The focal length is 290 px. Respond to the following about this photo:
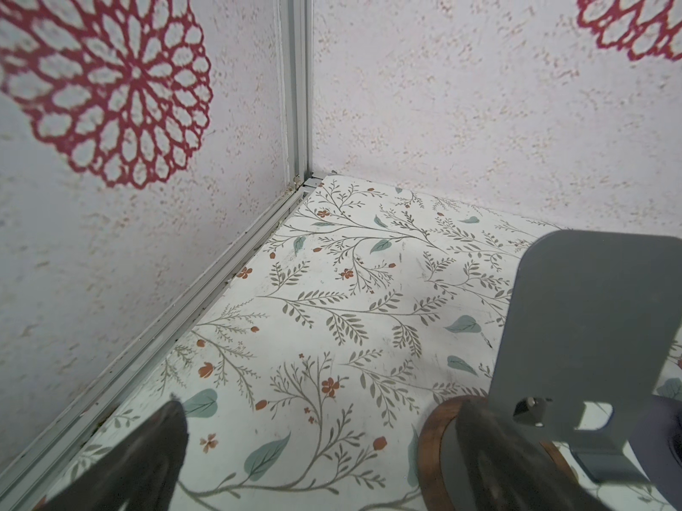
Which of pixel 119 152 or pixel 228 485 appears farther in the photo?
pixel 119 152

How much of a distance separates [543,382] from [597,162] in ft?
1.22

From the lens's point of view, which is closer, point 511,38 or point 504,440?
point 504,440

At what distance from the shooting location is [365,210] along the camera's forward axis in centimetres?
38.9

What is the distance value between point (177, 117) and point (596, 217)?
519 millimetres

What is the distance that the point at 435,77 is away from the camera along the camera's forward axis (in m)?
0.37

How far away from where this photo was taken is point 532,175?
0.40 meters

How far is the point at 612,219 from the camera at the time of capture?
15.52 inches

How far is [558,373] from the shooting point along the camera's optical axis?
12.0 cm

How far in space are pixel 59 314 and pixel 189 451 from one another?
0.707ft

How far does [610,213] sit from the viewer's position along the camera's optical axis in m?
0.39

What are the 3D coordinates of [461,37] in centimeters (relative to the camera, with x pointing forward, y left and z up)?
(34.1, -14.0, 23.9)

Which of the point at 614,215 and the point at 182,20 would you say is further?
the point at 614,215

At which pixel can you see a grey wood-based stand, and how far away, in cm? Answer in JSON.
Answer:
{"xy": [593, 327], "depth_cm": 11.5}

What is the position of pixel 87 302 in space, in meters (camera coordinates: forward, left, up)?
(0.227, 0.211, -0.036)

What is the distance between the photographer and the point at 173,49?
0.24 meters

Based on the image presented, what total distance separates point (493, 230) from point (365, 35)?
0.29 m

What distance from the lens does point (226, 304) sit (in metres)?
0.26
